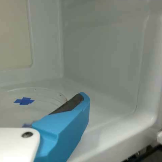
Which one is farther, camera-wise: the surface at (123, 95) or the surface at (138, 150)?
I think the surface at (123, 95).

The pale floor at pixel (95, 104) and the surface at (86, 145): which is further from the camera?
The farther one is the pale floor at pixel (95, 104).

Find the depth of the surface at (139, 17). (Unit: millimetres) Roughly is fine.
Depth: 196 millimeters.

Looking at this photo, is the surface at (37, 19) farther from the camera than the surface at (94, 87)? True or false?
true

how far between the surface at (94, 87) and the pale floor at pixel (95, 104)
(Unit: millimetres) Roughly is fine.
52 millimeters

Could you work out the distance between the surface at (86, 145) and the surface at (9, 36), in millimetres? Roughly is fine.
It's about 296 millimeters.

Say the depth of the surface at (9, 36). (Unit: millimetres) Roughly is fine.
330 millimeters, roughly.

